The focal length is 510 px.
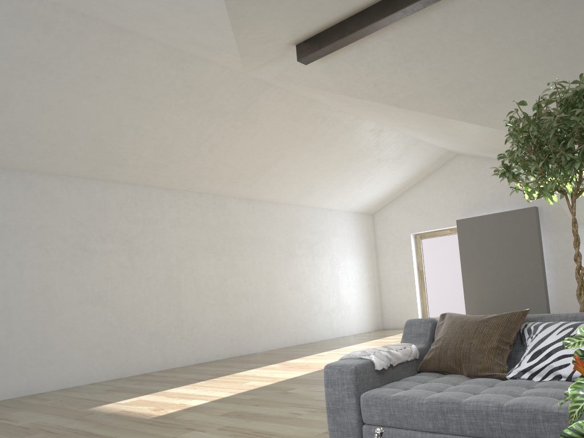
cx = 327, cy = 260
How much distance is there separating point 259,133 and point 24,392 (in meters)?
4.57

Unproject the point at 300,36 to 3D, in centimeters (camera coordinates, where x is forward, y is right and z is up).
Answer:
(521, -28, 232)

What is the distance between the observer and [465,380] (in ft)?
8.27

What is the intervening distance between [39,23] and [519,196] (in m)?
8.47

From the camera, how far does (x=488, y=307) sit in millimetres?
10121

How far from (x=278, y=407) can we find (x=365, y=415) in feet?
6.43

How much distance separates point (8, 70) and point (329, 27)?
3213 millimetres

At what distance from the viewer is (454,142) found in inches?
353

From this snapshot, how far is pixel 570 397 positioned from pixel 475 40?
16.4ft

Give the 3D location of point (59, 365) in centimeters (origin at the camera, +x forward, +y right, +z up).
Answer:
(641, -339, -133)

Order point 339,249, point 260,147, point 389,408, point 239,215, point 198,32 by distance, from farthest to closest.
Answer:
point 339,249 > point 239,215 > point 260,147 > point 198,32 > point 389,408

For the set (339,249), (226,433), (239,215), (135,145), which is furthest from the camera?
(339,249)

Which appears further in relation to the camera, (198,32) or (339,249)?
(339,249)

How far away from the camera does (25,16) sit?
4.53 m

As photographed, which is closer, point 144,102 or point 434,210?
point 144,102

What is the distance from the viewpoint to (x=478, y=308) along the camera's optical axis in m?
10.3

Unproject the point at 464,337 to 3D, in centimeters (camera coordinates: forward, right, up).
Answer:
(266, 72, -40)

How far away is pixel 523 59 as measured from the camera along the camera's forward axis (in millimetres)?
5327

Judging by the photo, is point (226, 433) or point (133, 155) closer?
point (226, 433)

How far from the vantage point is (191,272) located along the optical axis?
8.09m

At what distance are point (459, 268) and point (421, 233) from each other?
1.22m

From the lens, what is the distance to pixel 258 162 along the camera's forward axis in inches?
323

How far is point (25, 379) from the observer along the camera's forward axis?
6099mm
